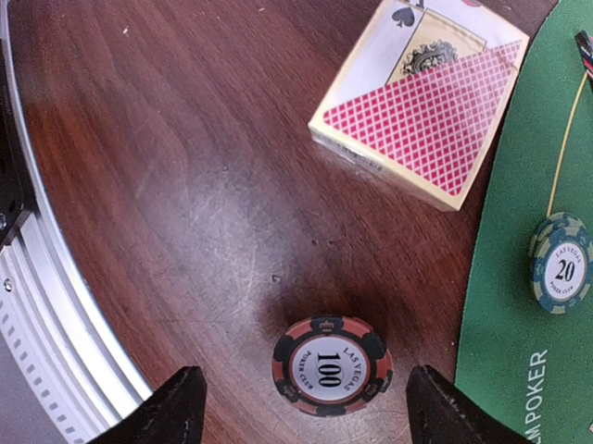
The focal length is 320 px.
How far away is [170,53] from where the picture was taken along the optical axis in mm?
141

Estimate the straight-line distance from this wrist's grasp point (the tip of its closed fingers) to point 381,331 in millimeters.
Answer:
50

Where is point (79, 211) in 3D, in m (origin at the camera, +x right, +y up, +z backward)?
(-0.127, 0.005, -0.150)

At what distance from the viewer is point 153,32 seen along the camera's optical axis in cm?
14.2

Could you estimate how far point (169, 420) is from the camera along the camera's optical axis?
0.228 feet

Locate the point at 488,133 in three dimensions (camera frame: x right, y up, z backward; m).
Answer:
(0.072, 0.033, -0.103)

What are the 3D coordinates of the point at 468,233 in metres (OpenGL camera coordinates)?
(0.073, -0.006, -0.124)

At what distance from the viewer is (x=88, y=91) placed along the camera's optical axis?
0.148 metres

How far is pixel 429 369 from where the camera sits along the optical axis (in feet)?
0.281

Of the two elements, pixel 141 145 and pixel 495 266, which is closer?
pixel 495 266

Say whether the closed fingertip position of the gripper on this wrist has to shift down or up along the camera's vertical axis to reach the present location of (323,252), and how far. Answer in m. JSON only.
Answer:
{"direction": "up", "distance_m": 0.041}

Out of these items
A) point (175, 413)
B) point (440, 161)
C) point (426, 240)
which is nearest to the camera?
point (175, 413)

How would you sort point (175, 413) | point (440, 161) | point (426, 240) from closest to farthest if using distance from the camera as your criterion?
point (175, 413) → point (440, 161) → point (426, 240)

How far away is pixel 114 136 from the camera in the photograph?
0.477ft

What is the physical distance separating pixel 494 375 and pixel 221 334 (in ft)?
0.440

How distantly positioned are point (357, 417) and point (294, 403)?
0.052m

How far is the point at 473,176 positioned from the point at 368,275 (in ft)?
0.194

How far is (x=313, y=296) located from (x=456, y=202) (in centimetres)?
7.0

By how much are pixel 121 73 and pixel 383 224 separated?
16.1 centimetres

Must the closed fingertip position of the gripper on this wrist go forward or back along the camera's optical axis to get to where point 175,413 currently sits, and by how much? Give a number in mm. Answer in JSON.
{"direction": "back", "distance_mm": 19}

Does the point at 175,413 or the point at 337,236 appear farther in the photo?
the point at 337,236

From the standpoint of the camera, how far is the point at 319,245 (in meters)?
0.132

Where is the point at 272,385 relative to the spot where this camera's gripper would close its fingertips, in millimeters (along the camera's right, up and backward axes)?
(-15, -25, -44)

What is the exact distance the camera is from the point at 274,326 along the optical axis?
13.5 centimetres

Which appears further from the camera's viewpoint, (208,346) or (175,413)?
(208,346)

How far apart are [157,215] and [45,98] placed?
5.24 inches

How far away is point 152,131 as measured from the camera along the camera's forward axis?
14.2cm
